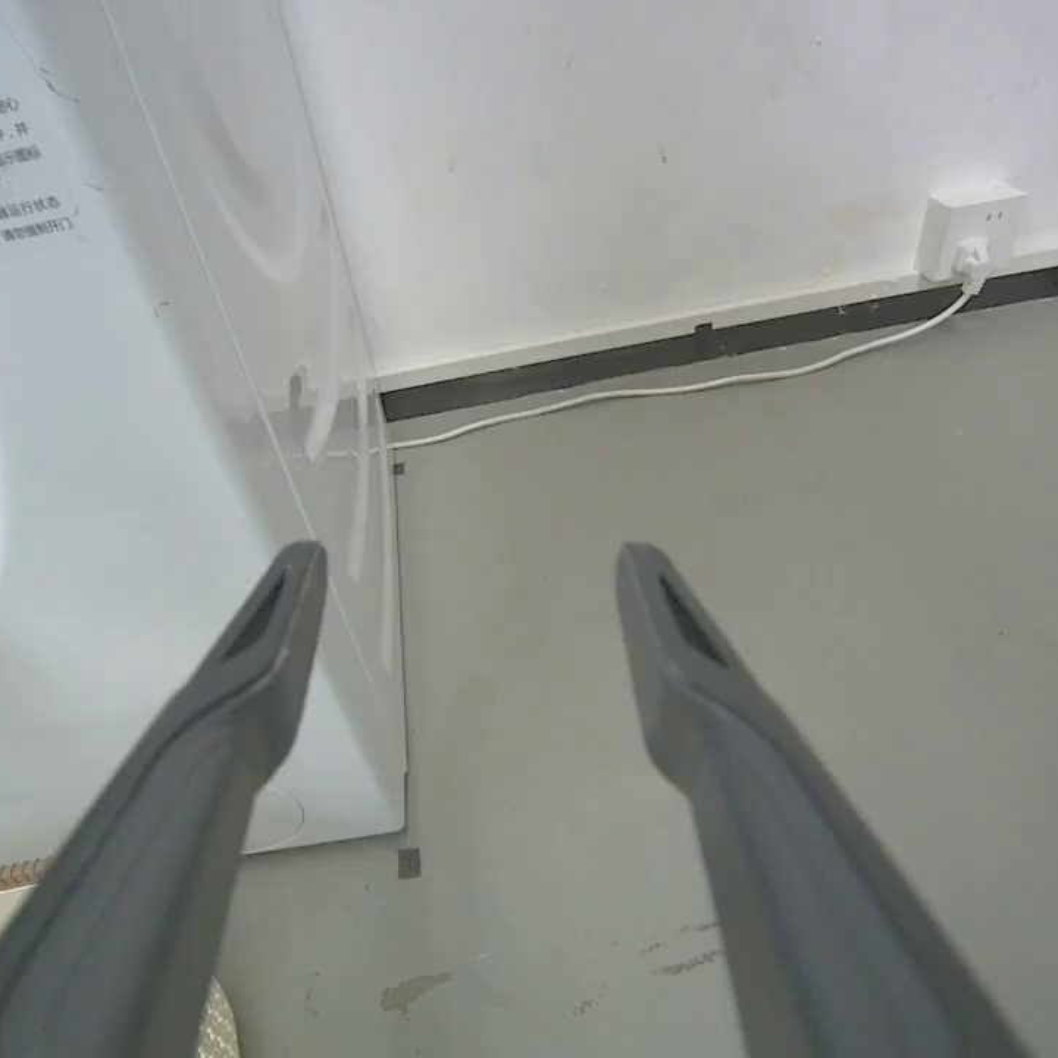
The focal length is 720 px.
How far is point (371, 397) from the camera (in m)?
0.73
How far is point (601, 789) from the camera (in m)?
0.52
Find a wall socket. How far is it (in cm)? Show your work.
Location: (976, 210)
Opposite edges: (925, 221), (1013, 243)
Size in pixels = √((1013 − 925)² + (243 − 221)²) = 91 px
Actual size ≈ 10.3 cm
Depth = focal length × actual size ÷ size in pixels = 720 × 10.3 ÷ 91 = 81.5 cm
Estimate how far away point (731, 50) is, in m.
0.66
